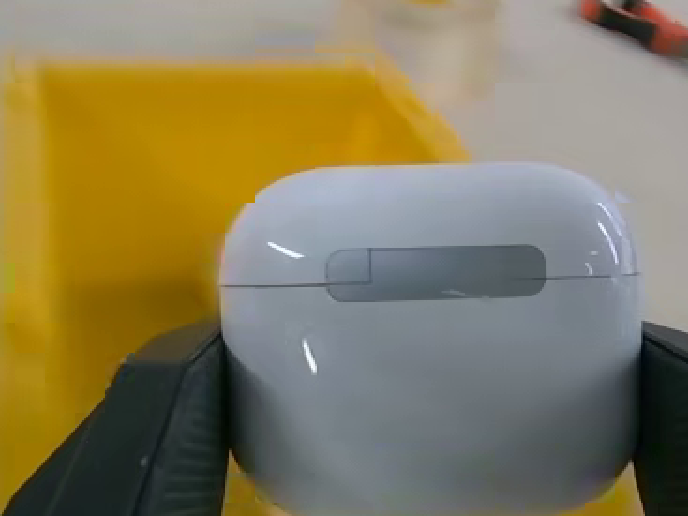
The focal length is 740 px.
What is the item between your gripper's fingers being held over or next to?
a yellow bin
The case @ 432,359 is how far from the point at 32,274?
0.096 m
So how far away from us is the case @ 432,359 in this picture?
0.084 m
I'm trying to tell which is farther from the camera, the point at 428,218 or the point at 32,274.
the point at 32,274
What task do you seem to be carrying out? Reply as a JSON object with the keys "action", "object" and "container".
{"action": "pick and place", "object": "white earbud case", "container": "yellow bin"}
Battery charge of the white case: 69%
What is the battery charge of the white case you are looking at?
69%
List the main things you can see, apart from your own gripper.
white earbud case, yellow bin, red-and-black object, pale surface
